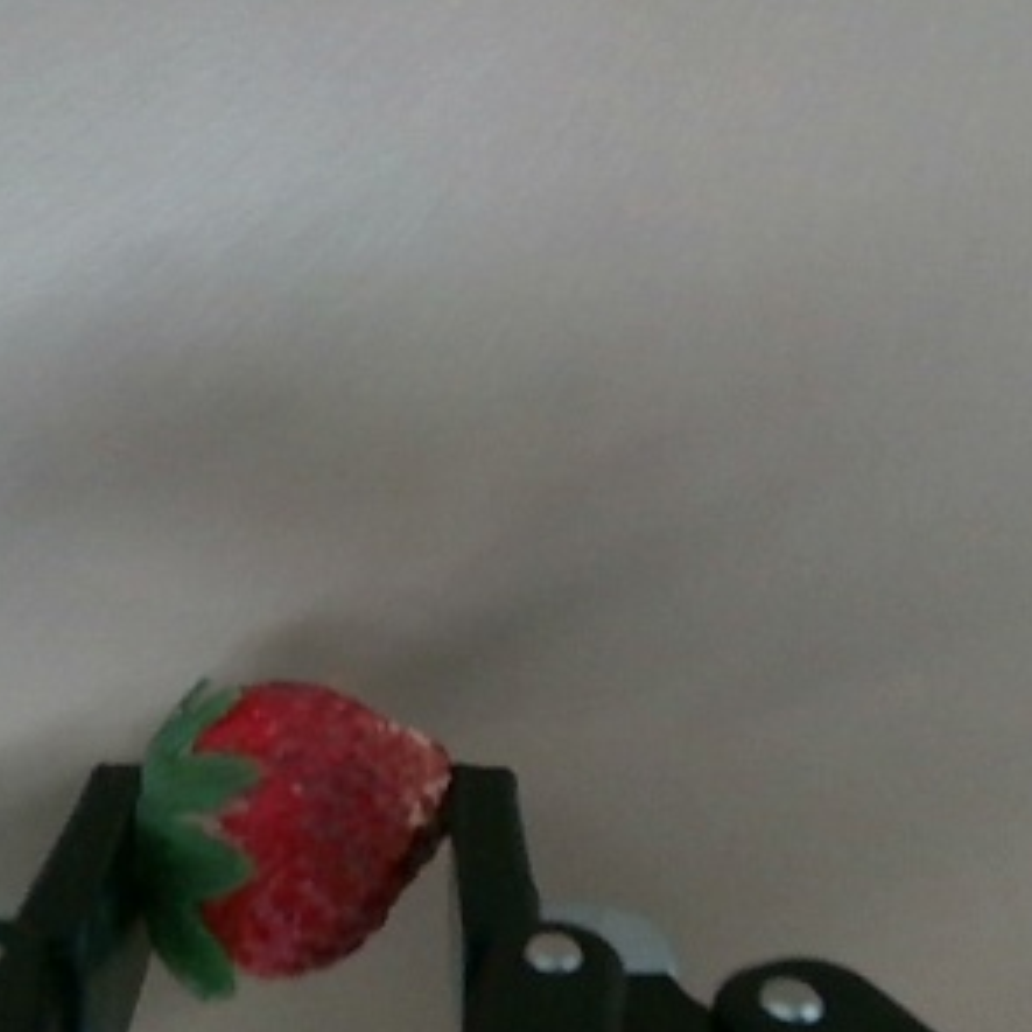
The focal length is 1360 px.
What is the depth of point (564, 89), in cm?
18.9
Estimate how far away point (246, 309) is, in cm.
18.4
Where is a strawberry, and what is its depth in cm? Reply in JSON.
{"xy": [288, 806], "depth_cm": 14.1}
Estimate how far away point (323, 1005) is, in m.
0.185
